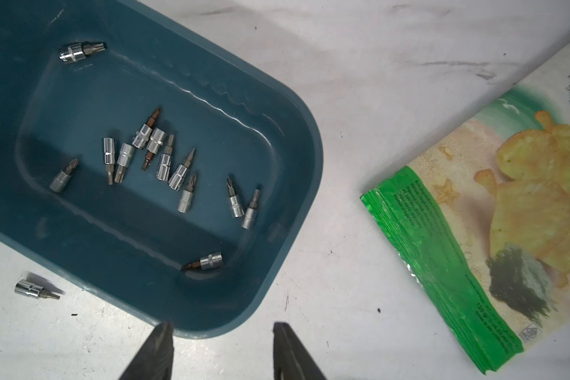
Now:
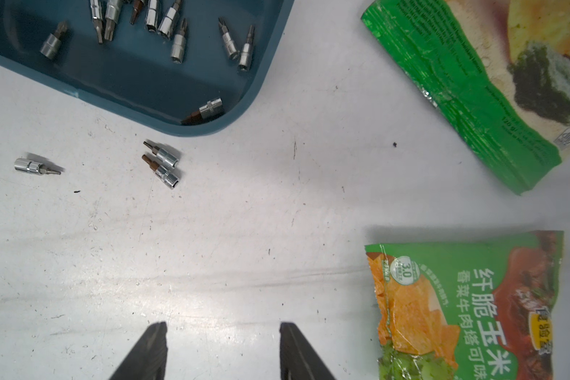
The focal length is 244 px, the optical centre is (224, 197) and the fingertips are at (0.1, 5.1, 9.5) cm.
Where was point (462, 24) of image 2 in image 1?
[450, 224]
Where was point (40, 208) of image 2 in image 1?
[36, 325]
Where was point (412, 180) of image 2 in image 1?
[391, 344]
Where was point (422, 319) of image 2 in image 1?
out of view
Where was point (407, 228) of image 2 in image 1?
out of view
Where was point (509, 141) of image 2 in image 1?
[480, 327]
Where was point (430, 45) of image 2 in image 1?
[419, 237]
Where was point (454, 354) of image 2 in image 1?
out of view
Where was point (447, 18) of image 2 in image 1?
[437, 216]
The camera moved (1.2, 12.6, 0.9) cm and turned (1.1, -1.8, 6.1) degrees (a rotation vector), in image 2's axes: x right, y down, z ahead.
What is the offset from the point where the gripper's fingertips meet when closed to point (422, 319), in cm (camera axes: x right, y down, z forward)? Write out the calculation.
Same point in image 1: out of view, so can't triangulate
Depth by eye ≈ 18.7 cm
Right of the camera ≈ 15.3 cm
Down from the camera ≈ 8.7 cm
Offset = (right, down, depth) - fingertips = (15.3, 8.7, 18.7) - (0.1, 5.1, 9.5) = (15.2, 3.6, 9.2) cm
Would closing now pinch that exact spot? no
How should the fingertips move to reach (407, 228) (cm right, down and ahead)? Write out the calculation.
Same point in image 1: out of view, so can't triangulate
Depth by eye ≈ 21.0 cm
Right of the camera ≈ 15.9 cm
Down from the camera ≈ 2.4 cm
Offset = (right, down, depth) - fingertips = (15.9, 2.4, 21.0) - (0.1, 5.1, 9.5) = (15.8, -2.7, 11.5) cm
Would closing now pinch that exact spot? no
